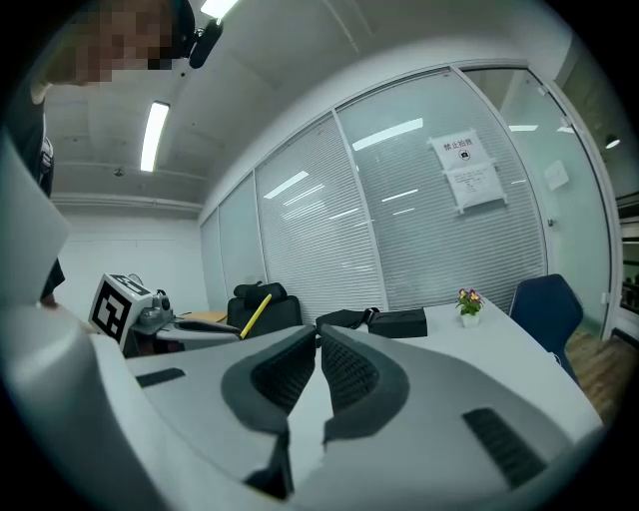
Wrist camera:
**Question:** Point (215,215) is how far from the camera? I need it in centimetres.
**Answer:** 213.2

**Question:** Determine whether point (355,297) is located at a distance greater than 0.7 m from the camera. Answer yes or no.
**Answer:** Yes.

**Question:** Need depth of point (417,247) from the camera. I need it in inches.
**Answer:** 29.6

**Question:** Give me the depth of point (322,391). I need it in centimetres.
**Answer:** 33.6

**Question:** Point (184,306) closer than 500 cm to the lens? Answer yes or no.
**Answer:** Yes.

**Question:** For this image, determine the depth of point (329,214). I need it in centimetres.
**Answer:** 103.6

